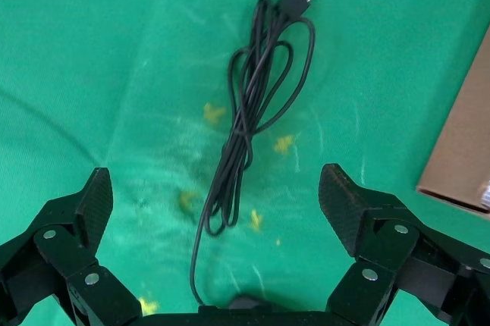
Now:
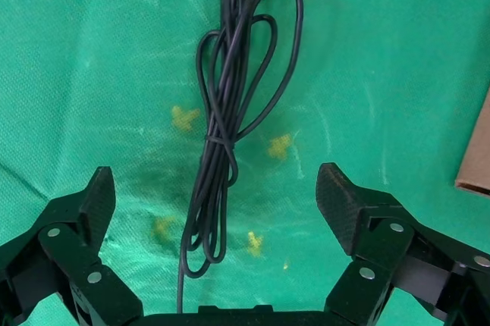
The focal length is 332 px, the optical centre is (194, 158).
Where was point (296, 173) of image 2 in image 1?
[294, 167]
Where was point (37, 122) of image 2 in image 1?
[100, 105]
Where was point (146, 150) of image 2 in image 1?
[181, 136]
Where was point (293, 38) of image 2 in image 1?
[303, 60]
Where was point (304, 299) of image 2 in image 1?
[291, 270]
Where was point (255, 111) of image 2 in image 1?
[268, 114]
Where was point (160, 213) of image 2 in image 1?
[185, 187]
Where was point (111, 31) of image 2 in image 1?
[166, 40]
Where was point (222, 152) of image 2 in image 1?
[242, 143]
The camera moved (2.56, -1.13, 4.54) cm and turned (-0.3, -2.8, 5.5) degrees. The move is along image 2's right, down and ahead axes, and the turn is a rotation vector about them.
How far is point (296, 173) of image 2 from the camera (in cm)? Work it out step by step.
Match in image 1: (294, 167)
Lens distortion: small
Corrected for the turn = (294, 167) rotated by (0.3, 2.8, -5.5) degrees = (312, 155)
Disparity in y = 155 - 173 = -18 px
Pixels from centre = 155 - 158 = -3 px
Depth = (focal length * move down - pixels from centre * move ahead) / disparity = (332 * (-1.13) - (-3) * 4.54) / (-18) = (-375.16 - (-13.62)) / (-18) = -361.54 / (-18) = 20.1 cm
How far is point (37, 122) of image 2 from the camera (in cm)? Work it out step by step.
Match in image 1: (100, 105)
Lens distortion: small
Corrected for the turn = (100, 105) rotated by (0.3, 2.8, -5.5) degrees = (113, 112)
Disparity in x = 113 - 37 = 76 px
Pixels from centre = 113 - 194 = -81 px
Depth = (focal length * move right - pixels from centre * move ahead) / disparity = (332 * 2.56 - (-81) * 4.54) / 76 = (849.92 - (-367.74)) / 76 = 1217.66 / 76 = 16.0 cm
